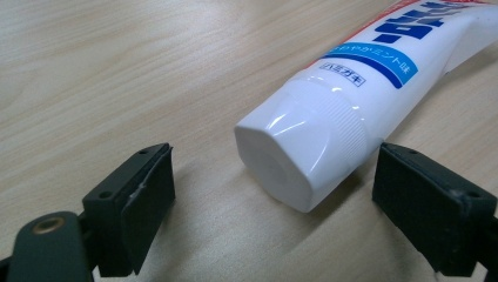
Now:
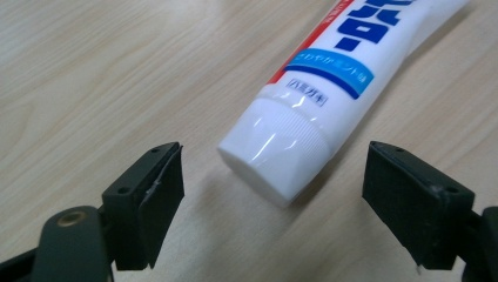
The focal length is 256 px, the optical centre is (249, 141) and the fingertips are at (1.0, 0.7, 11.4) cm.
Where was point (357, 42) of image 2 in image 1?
[399, 37]
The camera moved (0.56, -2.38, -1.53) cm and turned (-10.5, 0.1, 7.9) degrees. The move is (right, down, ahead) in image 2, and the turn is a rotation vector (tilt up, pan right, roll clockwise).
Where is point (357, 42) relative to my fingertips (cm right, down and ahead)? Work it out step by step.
Match in image 1: (399, 37)
Lens distortion: small
Corrected for the turn = (399, 37) rotated by (10.5, -0.1, -7.9) degrees = (394, -45)
Parallax in y = -45 - 42 = -87 px
Pixels from centre = -45 - 141 = -186 px
Depth = (focal length * move down - pixels from centre * move ahead) / parallax = (256 * (-2.38) - (-186) * (-1.53)) / (-87) = (-609.28 - 284.58) / (-87) = -893.86 / (-87) = 10.3 cm
Right of the camera = (x - centre x) * depth / focal length = (357 - 249) * 10.3 / 256 = 4.3 cm
Down from the camera = (y - centre y) * depth / focal length = (42 - 141) * 10.3 / 256 = -4.0 cm
From the fingertips = (right, down, depth) - fingertips = (4.3, -4.0, 10.3) - (1.0, 0.7, 11.4) = (3.3, -4.7, -1.1) cm
Would closing now pinch that exact spot? no
